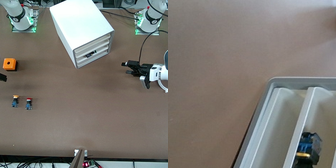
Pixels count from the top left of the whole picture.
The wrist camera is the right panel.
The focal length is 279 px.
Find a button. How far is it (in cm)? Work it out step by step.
Location: (304, 163)
Endpoints: (294, 159), (317, 163)
Apparent span = sqrt((317 - 294)^2 + (163 - 159)^2) = 23 px
True span: about 3.4 cm
Depth = focal length * true span / apparent span = 279 * 3.4 / 23 = 41.2 cm
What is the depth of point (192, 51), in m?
0.338
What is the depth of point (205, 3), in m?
0.352
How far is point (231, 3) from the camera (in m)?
0.394
